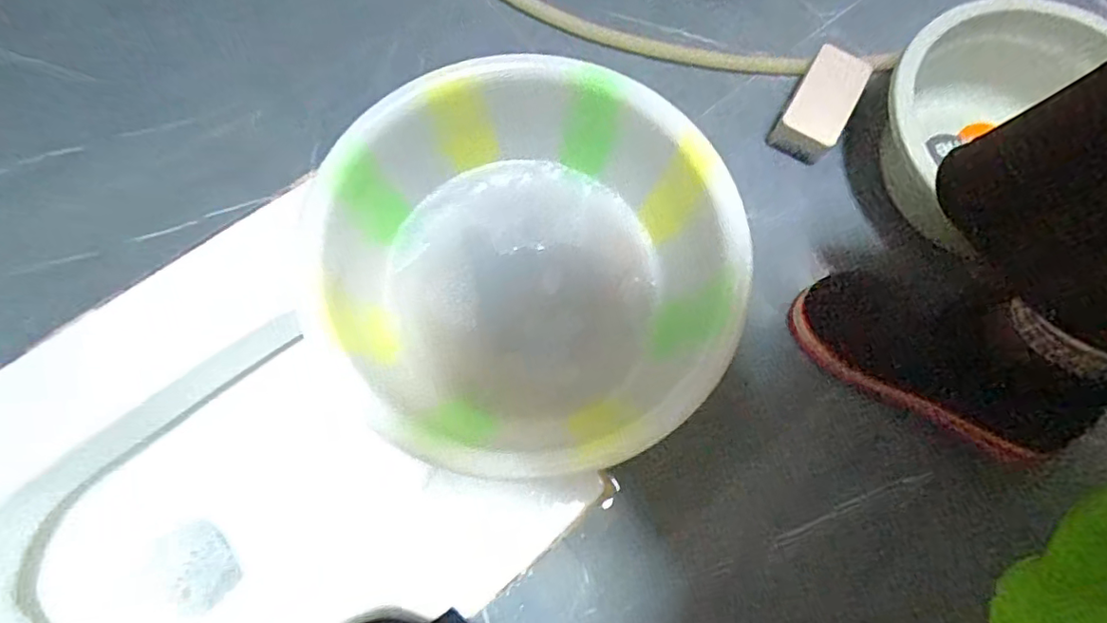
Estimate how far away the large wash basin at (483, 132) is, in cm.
47.8
